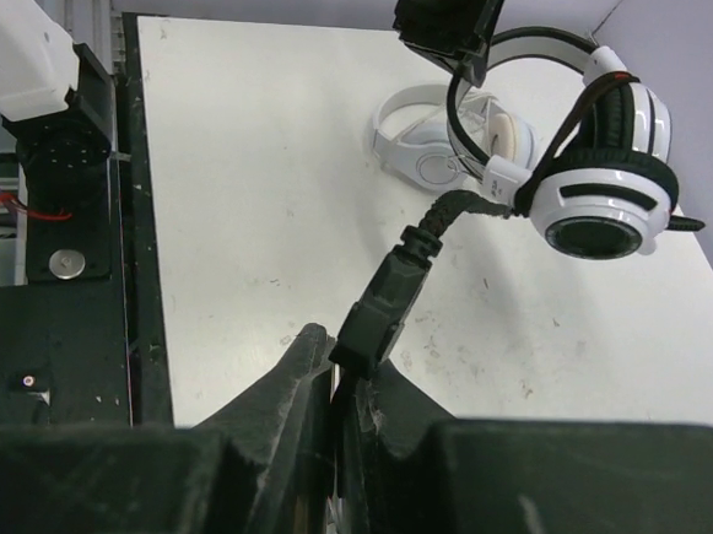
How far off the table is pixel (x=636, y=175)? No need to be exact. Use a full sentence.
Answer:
Pixel (x=636, y=175) is 10 inches above the table.
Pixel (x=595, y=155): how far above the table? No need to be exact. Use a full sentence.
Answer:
Measured up from the table, pixel (x=595, y=155) is at 10 inches.
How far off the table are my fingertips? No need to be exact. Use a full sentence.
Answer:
To bring its tips level with the table, the hand must descend 14 inches.
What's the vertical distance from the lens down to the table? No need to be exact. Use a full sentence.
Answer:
The lens's height over the table is 19 inches.
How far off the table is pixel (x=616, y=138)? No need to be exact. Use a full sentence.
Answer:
Measured up from the table, pixel (x=616, y=138) is at 10 inches.
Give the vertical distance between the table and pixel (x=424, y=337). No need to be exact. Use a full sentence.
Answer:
Pixel (x=424, y=337) is 0 inches above the table.
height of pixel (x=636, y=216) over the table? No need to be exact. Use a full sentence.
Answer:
Pixel (x=636, y=216) is 9 inches above the table.
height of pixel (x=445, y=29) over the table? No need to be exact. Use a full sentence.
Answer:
Relative to the table, the height of pixel (x=445, y=29) is 10 inches.
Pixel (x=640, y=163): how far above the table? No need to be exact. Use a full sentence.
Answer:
Pixel (x=640, y=163) is 10 inches above the table.
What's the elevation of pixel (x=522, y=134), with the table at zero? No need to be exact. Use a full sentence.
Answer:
Pixel (x=522, y=134) is 3 inches above the table.
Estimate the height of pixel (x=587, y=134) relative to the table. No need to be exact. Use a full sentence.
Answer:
Relative to the table, the height of pixel (x=587, y=134) is 9 inches.
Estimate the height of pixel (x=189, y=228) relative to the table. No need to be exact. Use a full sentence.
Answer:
Measured up from the table, pixel (x=189, y=228) is at 0 inches.
